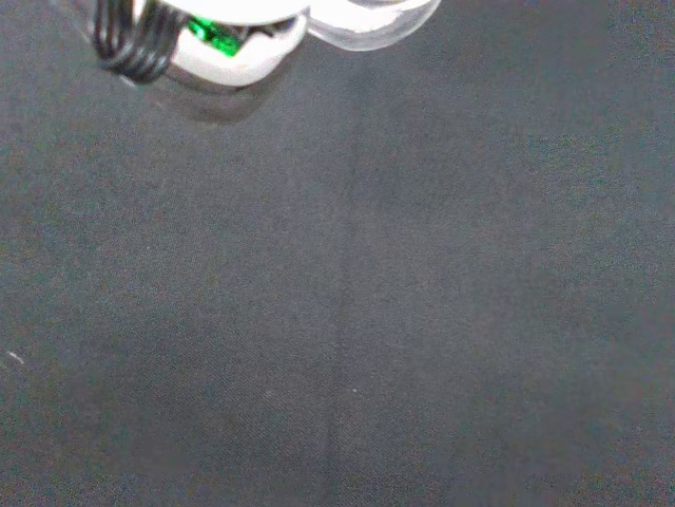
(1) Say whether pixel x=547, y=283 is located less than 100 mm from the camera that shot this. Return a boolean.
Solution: False
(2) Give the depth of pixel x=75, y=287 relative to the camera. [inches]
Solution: Around 8.2 in.
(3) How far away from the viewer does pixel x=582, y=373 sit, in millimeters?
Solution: 237 mm, roughly.
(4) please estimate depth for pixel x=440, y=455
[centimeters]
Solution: About 21.0 cm.
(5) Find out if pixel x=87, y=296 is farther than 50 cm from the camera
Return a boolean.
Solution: False
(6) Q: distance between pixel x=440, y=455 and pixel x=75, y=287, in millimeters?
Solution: Roughly 130 mm in a straight line.
